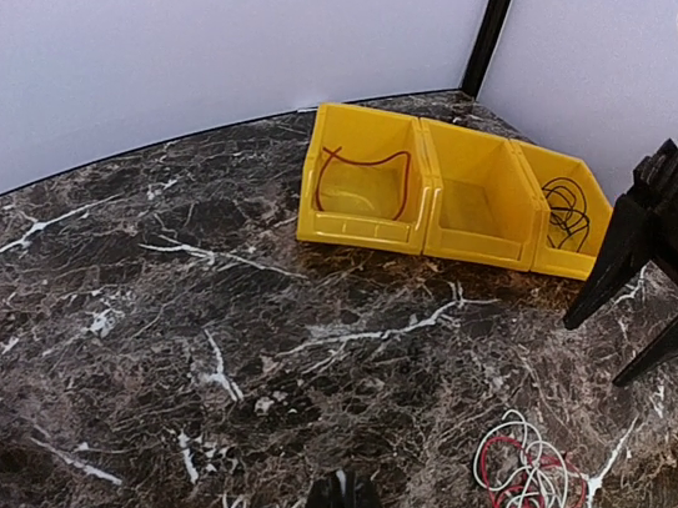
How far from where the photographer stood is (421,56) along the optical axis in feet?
2.35

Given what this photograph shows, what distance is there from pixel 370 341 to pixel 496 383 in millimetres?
119

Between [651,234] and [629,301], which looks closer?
[651,234]

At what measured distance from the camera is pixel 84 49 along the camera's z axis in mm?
395

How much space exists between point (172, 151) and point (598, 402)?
0.56 meters

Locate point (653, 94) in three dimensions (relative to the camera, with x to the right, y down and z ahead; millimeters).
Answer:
(506, -262, 529)

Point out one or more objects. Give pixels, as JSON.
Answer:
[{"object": "black cable", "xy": [563, 211]}, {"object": "yellow bins", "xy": [476, 235]}, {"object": "red cable", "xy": [405, 190]}]

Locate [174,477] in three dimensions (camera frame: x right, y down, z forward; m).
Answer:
(-0.115, 0.155, 0.255)

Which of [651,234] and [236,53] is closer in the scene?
[651,234]

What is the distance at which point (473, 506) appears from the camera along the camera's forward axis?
0.27 m

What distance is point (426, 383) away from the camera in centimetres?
33.9

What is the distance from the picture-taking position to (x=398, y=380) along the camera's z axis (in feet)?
1.11

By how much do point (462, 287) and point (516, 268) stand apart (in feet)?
0.20

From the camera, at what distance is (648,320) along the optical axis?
43.2 cm

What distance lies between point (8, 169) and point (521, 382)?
0.63m

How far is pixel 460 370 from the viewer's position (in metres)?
0.35

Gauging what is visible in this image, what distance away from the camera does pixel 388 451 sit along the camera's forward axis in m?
0.29

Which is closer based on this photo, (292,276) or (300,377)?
(300,377)
